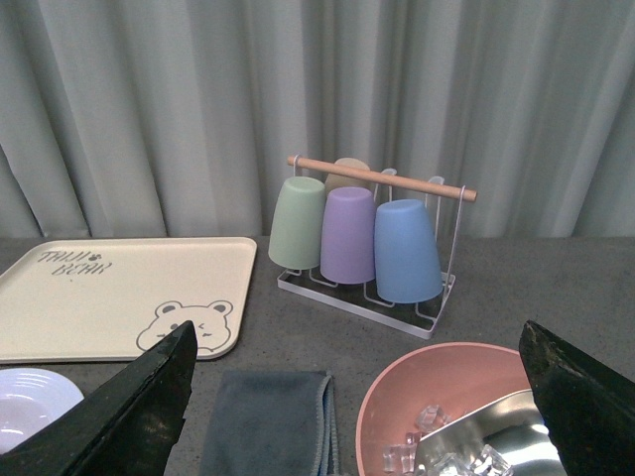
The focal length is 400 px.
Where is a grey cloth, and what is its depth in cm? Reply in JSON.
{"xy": [272, 423], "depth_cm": 37.9}
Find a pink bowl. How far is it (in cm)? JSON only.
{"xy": [459, 376], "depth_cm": 34.7}
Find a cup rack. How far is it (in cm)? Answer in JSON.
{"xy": [358, 299], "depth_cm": 54.0}
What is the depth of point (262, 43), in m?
0.579
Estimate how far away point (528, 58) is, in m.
0.564
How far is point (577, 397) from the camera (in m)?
0.080
